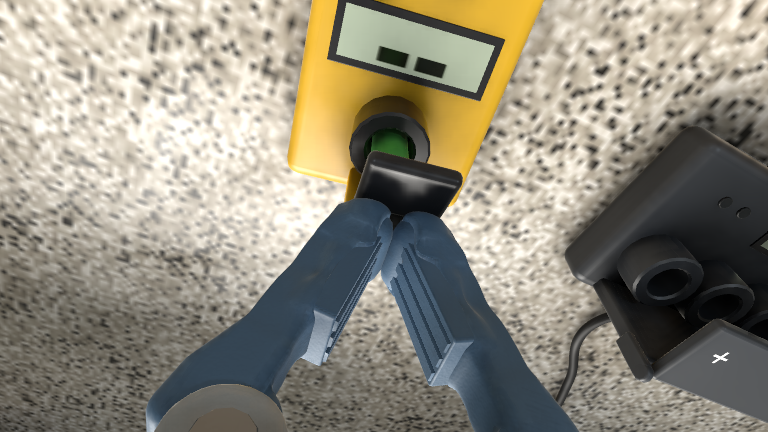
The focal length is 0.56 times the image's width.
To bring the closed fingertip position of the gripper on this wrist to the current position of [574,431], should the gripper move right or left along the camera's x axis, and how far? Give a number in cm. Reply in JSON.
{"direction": "right", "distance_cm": 3.3}

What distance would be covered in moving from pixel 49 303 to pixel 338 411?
8.27 inches

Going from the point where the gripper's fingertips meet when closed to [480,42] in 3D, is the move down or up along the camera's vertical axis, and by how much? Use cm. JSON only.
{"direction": "up", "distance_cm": 6.8}

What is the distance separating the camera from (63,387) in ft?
1.08

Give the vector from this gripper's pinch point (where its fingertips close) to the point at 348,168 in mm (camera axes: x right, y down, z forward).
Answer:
(-16, -26, 68)

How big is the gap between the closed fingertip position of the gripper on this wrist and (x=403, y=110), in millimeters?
59

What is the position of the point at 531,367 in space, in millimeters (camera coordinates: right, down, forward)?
(103, 106, 306)

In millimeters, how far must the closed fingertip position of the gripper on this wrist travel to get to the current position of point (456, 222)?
119

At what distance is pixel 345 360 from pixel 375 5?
9.13 inches

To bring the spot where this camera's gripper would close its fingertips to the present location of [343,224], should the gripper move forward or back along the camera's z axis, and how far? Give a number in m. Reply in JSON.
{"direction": "back", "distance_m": 0.018}

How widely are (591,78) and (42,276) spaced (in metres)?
0.32

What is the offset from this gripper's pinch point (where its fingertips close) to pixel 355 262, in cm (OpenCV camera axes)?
(-0.7, 0.5, -2.5)

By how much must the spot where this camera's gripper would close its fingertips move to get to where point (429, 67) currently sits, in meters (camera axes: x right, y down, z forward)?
(0.016, -0.061, 0.041)

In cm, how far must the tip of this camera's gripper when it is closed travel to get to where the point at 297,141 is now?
8.0

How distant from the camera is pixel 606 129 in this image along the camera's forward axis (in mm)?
204

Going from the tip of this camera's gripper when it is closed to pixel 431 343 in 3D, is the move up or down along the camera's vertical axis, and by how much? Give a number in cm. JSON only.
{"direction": "down", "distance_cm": 2.2}

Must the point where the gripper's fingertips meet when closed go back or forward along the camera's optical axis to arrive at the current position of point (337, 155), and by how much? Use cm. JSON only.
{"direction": "forward", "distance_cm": 6.4}

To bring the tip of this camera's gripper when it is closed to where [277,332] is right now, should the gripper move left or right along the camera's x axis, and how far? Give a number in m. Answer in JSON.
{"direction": "left", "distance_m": 0.020}

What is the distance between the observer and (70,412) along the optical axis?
13.67 inches

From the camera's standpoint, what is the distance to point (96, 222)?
0.24 m
